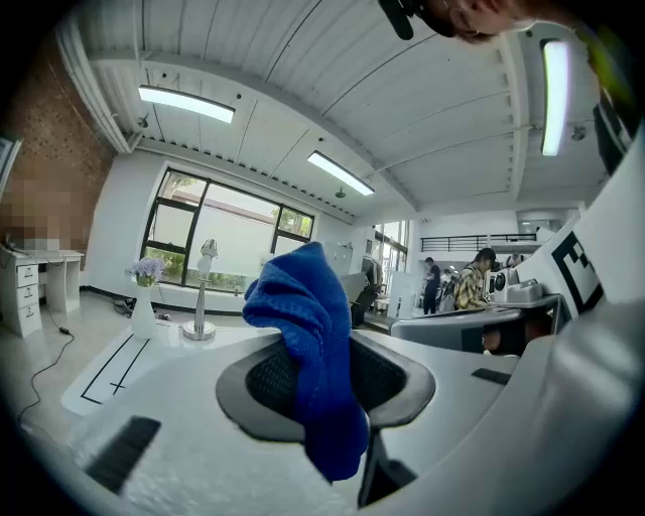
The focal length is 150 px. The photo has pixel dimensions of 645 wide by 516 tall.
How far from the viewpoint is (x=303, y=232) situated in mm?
3871

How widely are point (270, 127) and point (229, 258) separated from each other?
2.455 m

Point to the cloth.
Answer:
(314, 354)

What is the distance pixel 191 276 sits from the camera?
236.5 centimetres

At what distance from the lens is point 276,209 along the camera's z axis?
3.420 m

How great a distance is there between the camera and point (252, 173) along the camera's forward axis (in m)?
2.690

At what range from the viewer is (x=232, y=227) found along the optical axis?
284.6 centimetres

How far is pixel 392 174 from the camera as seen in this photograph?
221.1 cm

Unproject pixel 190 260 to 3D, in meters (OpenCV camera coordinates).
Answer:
(-2.489, 0.113, 2.360)

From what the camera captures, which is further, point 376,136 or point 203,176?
point 203,176

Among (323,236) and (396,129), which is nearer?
(396,129)

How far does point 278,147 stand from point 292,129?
465 mm

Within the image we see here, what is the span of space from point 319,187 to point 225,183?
2.013 m

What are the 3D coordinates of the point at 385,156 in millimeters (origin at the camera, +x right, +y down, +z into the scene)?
(897, -1392, 1850)

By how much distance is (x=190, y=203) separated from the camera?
2.313 m

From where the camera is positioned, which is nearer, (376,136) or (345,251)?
(376,136)

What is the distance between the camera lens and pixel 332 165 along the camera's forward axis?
1819 mm

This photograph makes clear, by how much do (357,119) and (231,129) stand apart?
174.7 centimetres
